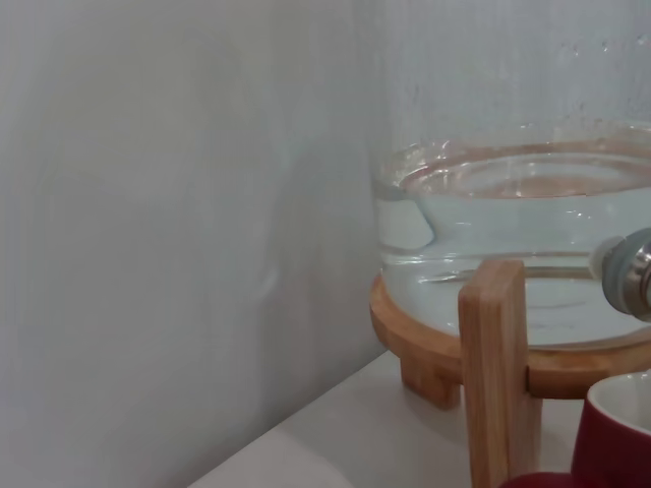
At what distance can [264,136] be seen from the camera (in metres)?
0.35

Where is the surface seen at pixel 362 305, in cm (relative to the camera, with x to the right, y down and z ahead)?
(3.1, 4.2, 43.7)

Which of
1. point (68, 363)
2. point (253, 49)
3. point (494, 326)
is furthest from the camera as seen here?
point (253, 49)

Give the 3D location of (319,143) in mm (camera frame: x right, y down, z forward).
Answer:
(1, -64, 382)

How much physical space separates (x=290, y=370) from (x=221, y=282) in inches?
3.39

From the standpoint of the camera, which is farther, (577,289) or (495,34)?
(495,34)

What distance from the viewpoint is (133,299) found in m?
0.31

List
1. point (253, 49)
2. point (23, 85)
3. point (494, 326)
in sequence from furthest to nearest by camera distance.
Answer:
point (253, 49) > point (23, 85) > point (494, 326)

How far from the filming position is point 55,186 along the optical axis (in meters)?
0.28

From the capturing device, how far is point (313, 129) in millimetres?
376

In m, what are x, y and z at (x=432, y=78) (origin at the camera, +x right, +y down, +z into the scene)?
(0.078, -0.116, 0.427)

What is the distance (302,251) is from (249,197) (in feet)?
0.18

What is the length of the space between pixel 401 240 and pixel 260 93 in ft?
0.45

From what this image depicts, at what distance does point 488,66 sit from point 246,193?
23.6 centimetres

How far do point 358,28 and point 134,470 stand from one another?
286 millimetres

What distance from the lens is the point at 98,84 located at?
280 mm

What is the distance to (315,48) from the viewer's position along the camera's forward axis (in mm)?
366

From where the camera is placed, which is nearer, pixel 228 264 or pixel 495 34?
pixel 228 264

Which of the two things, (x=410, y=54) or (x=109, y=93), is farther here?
(x=410, y=54)

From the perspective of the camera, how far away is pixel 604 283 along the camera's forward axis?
0.22 meters

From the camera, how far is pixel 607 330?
22.6 centimetres

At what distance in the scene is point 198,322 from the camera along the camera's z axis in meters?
0.34

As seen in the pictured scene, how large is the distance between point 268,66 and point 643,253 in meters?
0.22
